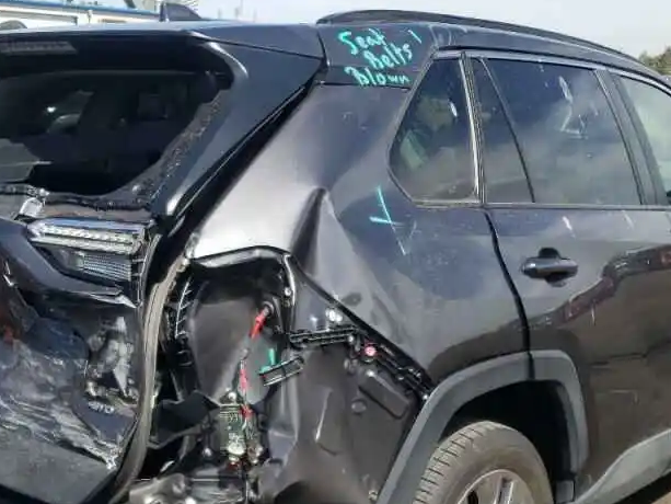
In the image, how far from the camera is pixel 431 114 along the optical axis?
11.2 ft

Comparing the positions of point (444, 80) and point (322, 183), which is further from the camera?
point (444, 80)

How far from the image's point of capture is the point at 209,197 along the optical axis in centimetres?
275

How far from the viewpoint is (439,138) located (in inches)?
134

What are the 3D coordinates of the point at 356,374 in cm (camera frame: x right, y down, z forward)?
(5, 29, 282)

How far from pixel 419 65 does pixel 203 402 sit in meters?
1.26

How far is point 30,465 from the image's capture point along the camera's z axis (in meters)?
2.69

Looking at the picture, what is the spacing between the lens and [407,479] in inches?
116

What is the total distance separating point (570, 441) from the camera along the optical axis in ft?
12.1

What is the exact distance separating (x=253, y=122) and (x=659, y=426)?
85.5 inches

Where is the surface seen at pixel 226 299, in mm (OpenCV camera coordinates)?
(-254, 110, 2715)

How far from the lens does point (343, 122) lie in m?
3.08

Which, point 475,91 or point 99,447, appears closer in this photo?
point 99,447

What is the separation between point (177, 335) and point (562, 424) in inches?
59.6

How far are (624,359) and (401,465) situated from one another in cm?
128

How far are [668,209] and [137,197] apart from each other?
2346 millimetres

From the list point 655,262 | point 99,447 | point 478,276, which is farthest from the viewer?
point 655,262

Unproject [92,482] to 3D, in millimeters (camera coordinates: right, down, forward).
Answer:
(-547, 518, 2587)

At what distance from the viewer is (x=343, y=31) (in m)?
3.26

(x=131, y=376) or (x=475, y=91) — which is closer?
(x=131, y=376)

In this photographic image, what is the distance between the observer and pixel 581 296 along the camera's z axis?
368cm

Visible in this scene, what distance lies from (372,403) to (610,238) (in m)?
1.39

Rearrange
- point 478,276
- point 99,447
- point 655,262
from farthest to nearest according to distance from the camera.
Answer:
point 655,262 > point 478,276 > point 99,447
